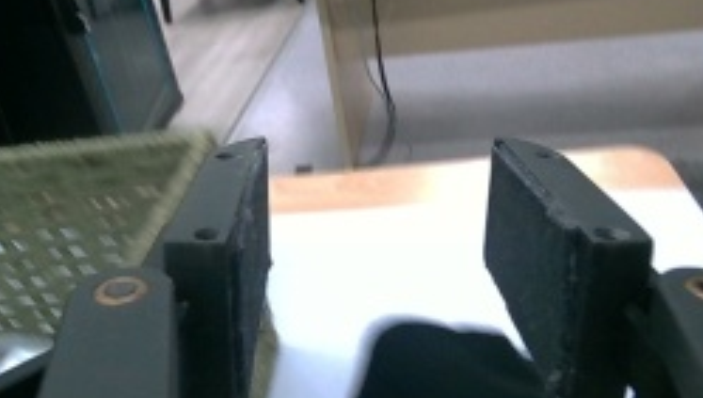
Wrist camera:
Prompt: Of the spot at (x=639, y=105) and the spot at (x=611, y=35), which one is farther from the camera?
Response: the spot at (x=639, y=105)

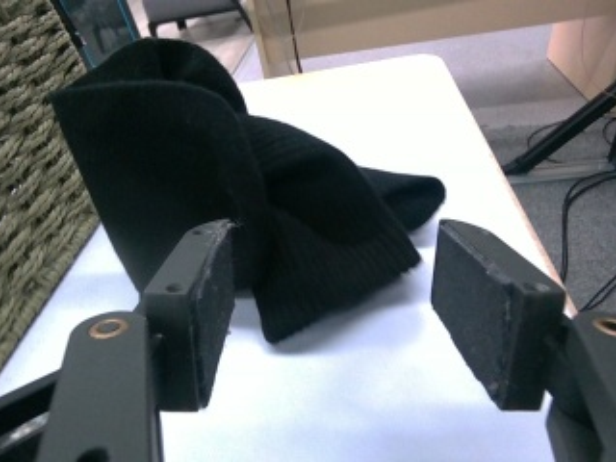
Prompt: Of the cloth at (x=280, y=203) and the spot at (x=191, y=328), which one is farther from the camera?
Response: the cloth at (x=280, y=203)

